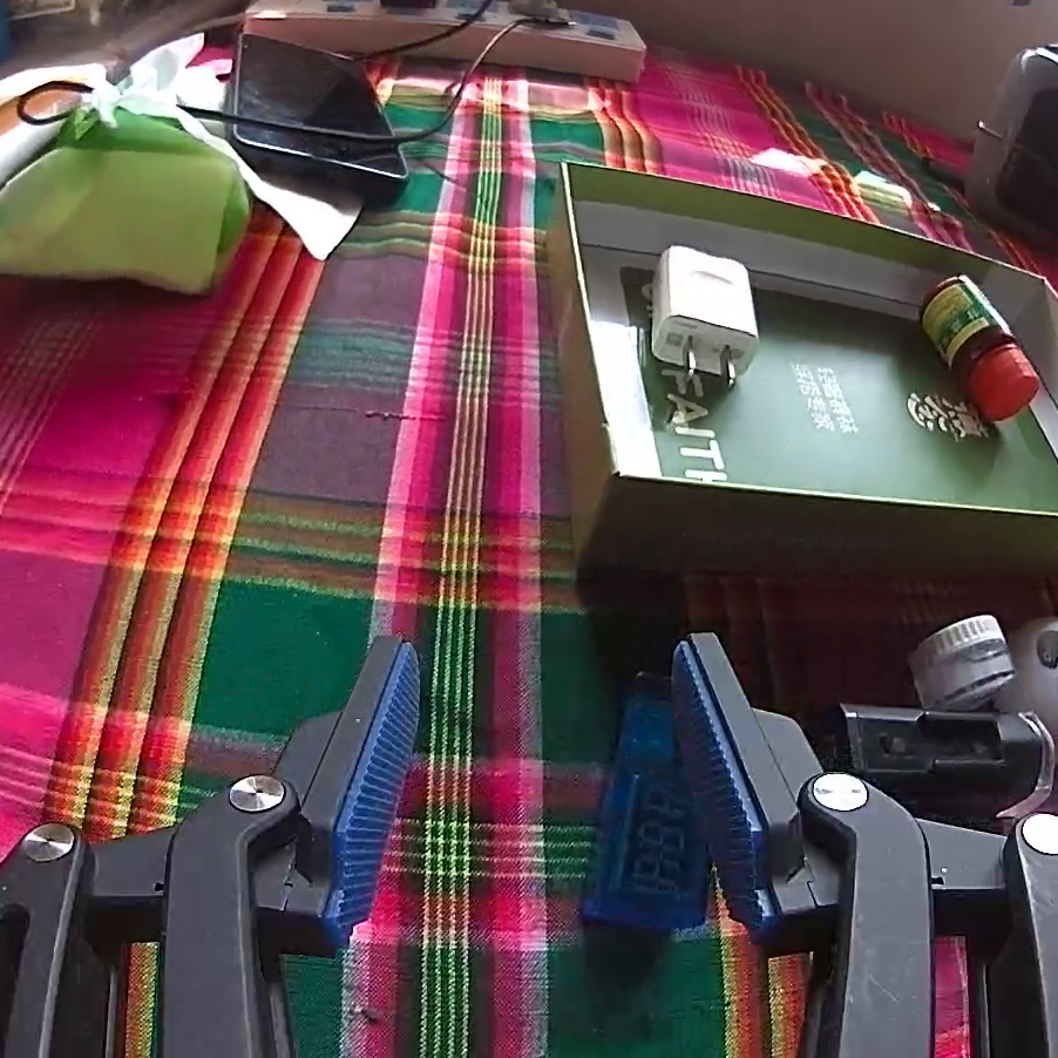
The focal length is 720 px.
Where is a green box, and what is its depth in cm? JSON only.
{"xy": [845, 450], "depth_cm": 22.1}
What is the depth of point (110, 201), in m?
0.18
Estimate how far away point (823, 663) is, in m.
0.17
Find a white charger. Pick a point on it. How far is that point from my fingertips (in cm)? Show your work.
Where the fingertips would meet: pixel (537, 656), depth ≈ 13.1 cm
White charger: pixel (702, 297), depth ≈ 22.5 cm
Ahead = object depth − fingertip depth = 22.5 − 13.1 = 9.4 cm
Right of the fingertips ≈ 5.3 cm
Down from the fingertips ≈ -9.0 cm
Distance = √(ahead² + right² + down²) = √(9.4² + 5.3² + (-9.0)²) = 14.1 cm
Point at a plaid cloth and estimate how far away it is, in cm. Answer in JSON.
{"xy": [115, 536], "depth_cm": 15.8}
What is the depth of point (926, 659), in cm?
15.9
